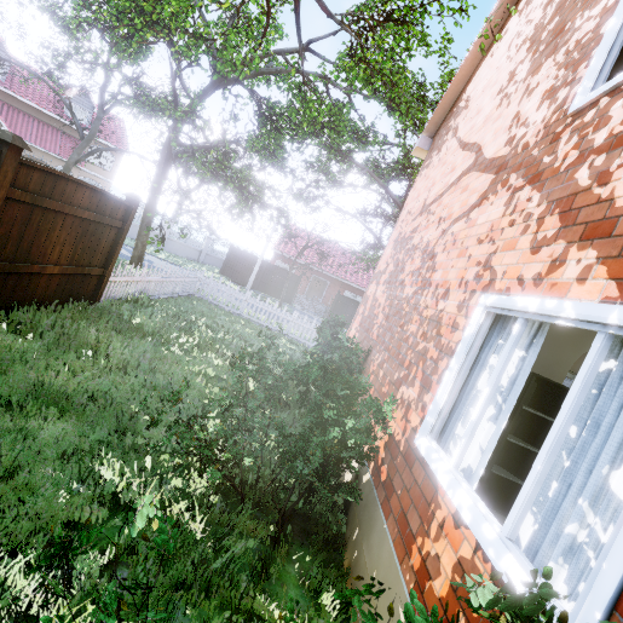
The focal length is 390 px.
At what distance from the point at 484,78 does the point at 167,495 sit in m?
7.99

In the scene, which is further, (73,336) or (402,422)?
(73,336)

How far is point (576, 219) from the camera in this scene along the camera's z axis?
2.51 m

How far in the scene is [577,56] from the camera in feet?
11.5

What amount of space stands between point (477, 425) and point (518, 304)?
885mm

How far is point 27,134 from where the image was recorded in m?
29.2

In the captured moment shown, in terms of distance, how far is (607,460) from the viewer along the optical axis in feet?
5.82

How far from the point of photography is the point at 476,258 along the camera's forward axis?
12.6 feet

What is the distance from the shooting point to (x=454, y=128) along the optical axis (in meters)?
7.55

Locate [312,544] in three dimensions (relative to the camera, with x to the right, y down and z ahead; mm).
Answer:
(10, 2322, 3906)

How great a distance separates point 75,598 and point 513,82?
6776mm

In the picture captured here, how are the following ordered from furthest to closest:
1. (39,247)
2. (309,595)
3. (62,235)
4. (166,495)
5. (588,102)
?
(62,235), (39,247), (166,495), (309,595), (588,102)

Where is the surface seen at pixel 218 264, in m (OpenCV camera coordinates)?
(-8.39, -4.27, 34.64)

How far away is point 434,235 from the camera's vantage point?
565 centimetres

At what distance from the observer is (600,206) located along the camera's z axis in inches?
91.6

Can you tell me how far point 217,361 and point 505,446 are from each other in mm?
5166

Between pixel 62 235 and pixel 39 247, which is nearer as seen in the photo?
pixel 39 247

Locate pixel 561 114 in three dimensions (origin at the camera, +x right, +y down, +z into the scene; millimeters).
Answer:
(2156, -1702, 3326)

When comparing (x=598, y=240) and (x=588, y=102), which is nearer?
(x=598, y=240)

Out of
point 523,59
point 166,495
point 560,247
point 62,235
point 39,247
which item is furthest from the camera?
point 62,235

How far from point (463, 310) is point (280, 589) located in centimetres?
284

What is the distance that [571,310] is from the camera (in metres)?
2.16

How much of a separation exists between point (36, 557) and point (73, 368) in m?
2.61
